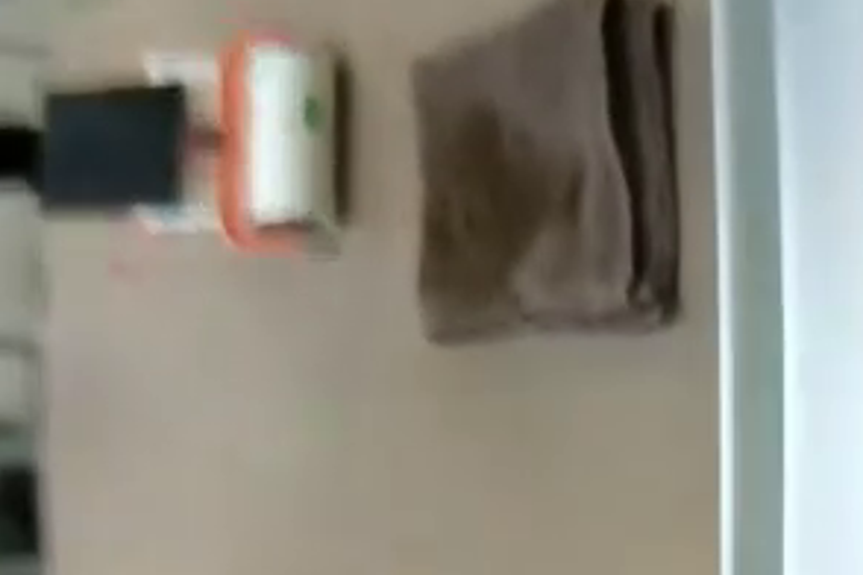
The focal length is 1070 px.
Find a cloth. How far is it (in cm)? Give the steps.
Position in the image: (541, 115)
Edge pixels: (536, 13), (552, 326)
Apparent span = √((552 - 536)² + (326 - 13)²) = 313 px
Real span ≈ 15.1 cm
Depth = focal length · real span / apparent span = 1070 · 15.1 / 313 = 51.6 cm
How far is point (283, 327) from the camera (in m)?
0.660
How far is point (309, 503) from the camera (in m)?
0.641
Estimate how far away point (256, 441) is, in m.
0.680
